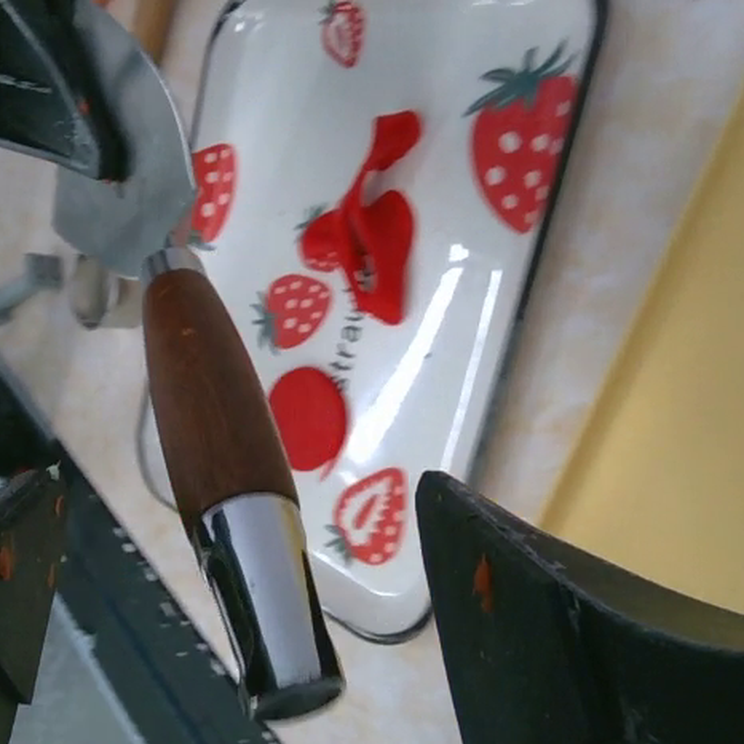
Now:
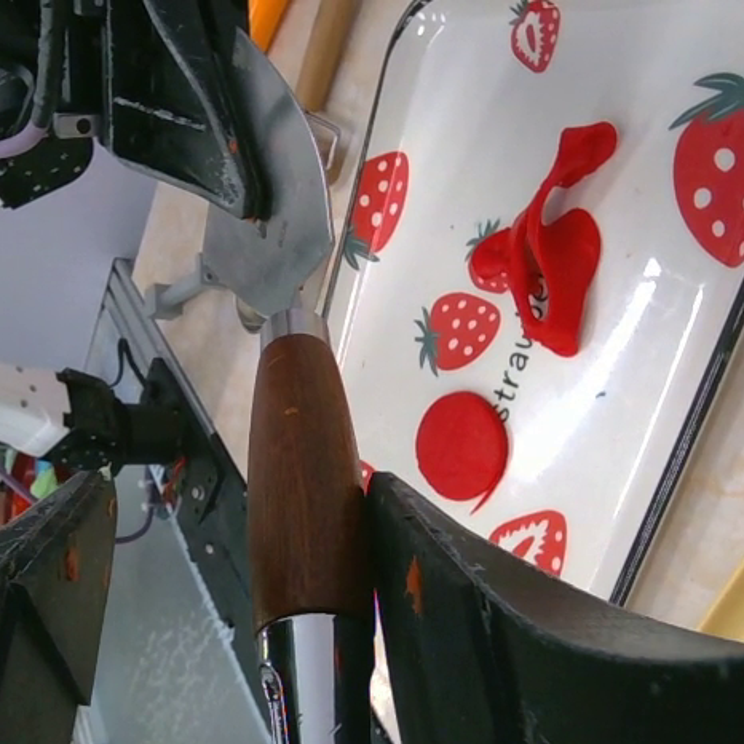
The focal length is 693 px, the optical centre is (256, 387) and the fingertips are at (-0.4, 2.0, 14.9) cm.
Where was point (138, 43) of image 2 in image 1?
out of view
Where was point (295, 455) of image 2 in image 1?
[201, 365]
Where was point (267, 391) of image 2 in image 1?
[160, 320]
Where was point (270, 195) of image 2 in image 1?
[125, 154]
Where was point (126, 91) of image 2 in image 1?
out of view
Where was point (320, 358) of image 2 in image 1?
[205, 290]
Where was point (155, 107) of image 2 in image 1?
out of view
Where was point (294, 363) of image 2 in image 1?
[181, 293]
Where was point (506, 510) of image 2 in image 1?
[352, 473]
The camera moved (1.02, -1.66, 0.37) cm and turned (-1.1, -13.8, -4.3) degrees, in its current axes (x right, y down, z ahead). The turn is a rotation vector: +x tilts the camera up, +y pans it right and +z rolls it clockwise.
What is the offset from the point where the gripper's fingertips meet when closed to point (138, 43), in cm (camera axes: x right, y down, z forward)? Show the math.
Same point in image 1: out of view, so can't triangulate
Depth by eye ≈ 24.8 cm
Right of the camera = (x - centre x) × depth / focal length = (138 - 256) × 24.8 / 693 = -4.2 cm
Down from the camera = (y - centre y) × depth / focal length = (43 - 387) × 24.8 / 693 = -12.3 cm
From the fingertips = (right, down, depth) - fingertips = (-4.2, -12.3, 24.8) - (-0.4, 2.0, 14.9) = (-3.8, -14.3, 9.9) cm
Between the fingers? no
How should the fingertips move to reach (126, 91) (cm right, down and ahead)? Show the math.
Same point in image 1: out of view, so can't triangulate
Depth by eye ≈ 25.6 cm
Right of the camera = (x - centre x) × depth / focal length = (126 - 256) × 25.6 / 693 = -4.8 cm
Down from the camera = (y - centre y) × depth / focal length = (91 - 387) × 25.6 / 693 = -10.9 cm
From the fingertips = (right, down, depth) - fingertips = (-4.8, -10.9, 25.6) - (-0.4, 2.0, 14.9) = (-4.4, -12.9, 10.7) cm
Between the fingers? no
